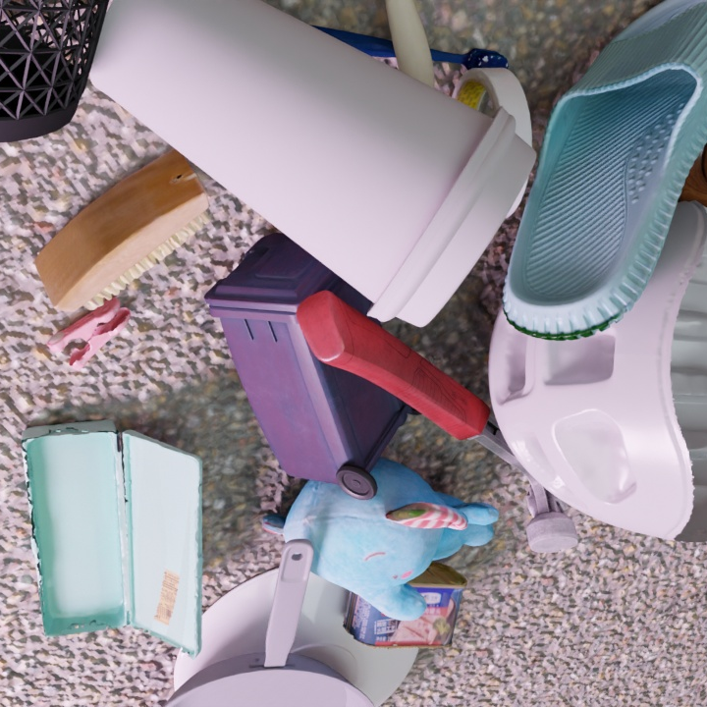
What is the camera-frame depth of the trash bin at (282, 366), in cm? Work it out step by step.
Opposite edges: (261, 237), (372, 496)
Real span parallel to the image plane ≈ 18.7 cm
Span in pixels = √((372 − 261)² + (496 − 237)²) = 282 px
Focal length ≈ 900 px
Depth = focal length × real span / span in pixels = 900 × 18.7 / 282 = 59.7 cm
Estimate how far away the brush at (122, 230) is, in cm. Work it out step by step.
Opposite edges: (46, 293), (197, 175)
Real span parallel to the image plane ≈ 11.9 cm
Span in pixels = √((197 − 46)² + (293 − 175)²) = 192 px
Depth = focal length × real span / span in pixels = 900 × 11.9 / 192 = 55.8 cm
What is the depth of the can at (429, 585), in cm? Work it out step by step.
Opposite edges: (347, 605), (459, 605)
Real span parallel to the image plane ≈ 9.4 cm
Span in pixels = 459 − 347 = 112 px
Depth = focal length × real span / span in pixels = 900 × 9.4 / 112 = 75.5 cm
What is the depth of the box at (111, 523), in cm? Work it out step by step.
Opposite edges: (105, 420), (105, 629)
Real span parallel to the image plane ≈ 15.4 cm
Span in pixels = 629 − 420 = 209 px
Depth = focal length × real span / span in pixels = 900 × 15.4 / 209 = 66.3 cm
